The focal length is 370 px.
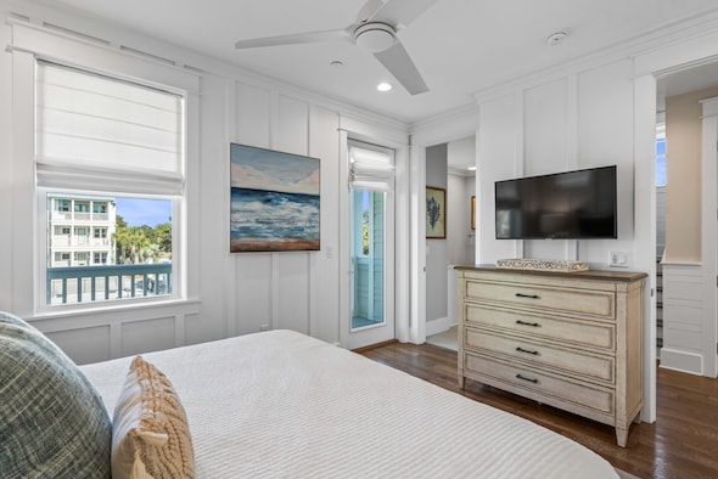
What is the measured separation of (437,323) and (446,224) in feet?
4.62

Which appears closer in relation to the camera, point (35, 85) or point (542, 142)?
point (35, 85)

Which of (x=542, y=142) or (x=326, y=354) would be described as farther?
(x=542, y=142)

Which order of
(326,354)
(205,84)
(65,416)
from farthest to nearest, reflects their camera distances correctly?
(205,84) → (326,354) → (65,416)

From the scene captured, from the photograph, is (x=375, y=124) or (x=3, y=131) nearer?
(x=3, y=131)

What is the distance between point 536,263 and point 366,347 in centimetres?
224

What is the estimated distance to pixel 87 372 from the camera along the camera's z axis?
1.62 m

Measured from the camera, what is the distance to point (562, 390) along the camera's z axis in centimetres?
256

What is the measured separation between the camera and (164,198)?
282 centimetres

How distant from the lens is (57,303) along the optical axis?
2.41 metres

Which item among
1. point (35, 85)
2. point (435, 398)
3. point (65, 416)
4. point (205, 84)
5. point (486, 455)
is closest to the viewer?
point (65, 416)

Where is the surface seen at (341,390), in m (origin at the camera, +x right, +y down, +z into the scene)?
(-0.07, 0.60, 1.47)

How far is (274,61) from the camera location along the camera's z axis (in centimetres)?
302

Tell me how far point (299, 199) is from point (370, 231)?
1.24 meters

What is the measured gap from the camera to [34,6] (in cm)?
224

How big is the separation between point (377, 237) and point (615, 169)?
2.54 m

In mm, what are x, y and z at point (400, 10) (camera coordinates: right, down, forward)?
(171, -938, 1516)

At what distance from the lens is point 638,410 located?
252 cm

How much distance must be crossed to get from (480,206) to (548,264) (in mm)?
1083

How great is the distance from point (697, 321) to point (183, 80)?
4.90 m

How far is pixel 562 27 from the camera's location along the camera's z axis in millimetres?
2550

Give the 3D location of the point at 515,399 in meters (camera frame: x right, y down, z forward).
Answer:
(1.24, 1.27, 2.96)

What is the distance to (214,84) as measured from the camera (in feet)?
9.85
